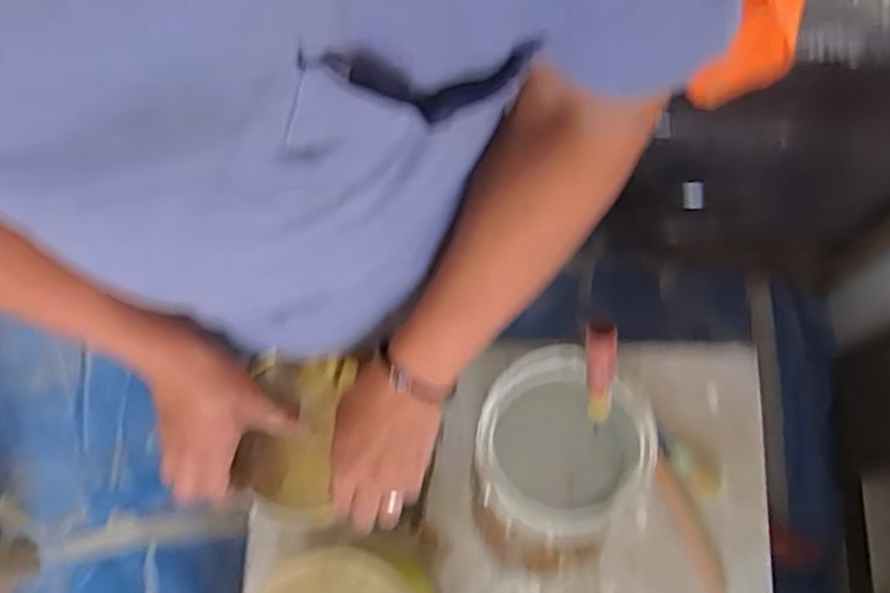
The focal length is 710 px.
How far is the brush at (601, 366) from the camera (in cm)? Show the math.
Edge pixels: (601, 321), (601, 423)
Physical size across the line of sight ≈ 9.3 cm
Size in the image = 423 − 321 = 102 px
Depth = focal length × physical size ÷ size in the image = 710 × 9.3 ÷ 102 = 64.7 cm
